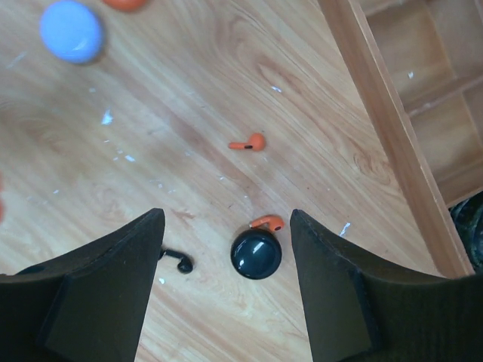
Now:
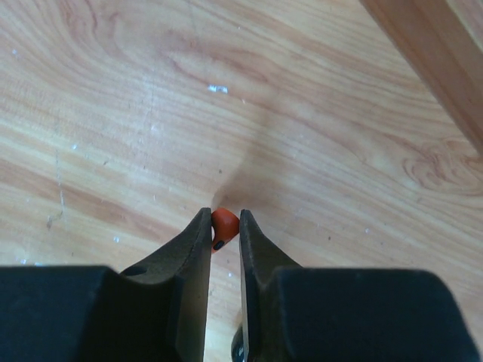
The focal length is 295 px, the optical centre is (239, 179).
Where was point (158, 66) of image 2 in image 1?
[251, 69]
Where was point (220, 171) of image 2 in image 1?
[263, 131]
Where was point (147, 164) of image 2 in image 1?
[226, 115]
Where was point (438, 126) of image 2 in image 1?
[373, 141]
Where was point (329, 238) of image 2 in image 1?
[307, 188]
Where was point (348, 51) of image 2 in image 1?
[340, 92]
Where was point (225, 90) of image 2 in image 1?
[279, 91]
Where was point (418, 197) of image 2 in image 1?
[358, 176]
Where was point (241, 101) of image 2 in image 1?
[285, 99]
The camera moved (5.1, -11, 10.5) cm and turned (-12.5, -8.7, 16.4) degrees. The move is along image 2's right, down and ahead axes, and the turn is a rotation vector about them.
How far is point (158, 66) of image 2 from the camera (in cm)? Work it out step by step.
In image 1: (251, 69)
Lens distortion: small
With the camera's turn undone = (251, 69) rotated by (12.5, 8.7, -16.4) degrees = (254, -19)
Shift in x = 254 − 158 = 96 px
Pixels from centre = 254 − 239 = 15 px
Depth = (focal length × move right − pixels from centre × move ahead) / shift = (295 × 5.1 − 15 × 10.5) / 96 = (1504.5 − 157.5) / 96 = 1347 / 96 = 14.0 cm
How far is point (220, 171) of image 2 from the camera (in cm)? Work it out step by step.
In image 1: (263, 131)
Lens distortion: small
With the camera's turn undone = (263, 131) rotated by (12.5, 8.7, -16.4) degrees = (286, 48)
Shift in y = 48 − 171 = -123 px
Pixels from centre = 48 − 179 = -131 px
Depth = (focal length × move down − pixels from centre × move ahead) / shift = (295 × (-11) − (-131) × 10.5) / (-123) = (-3245 − (-1375.5)) / (-123) = -1869.5 / (-123) = 15.2 cm
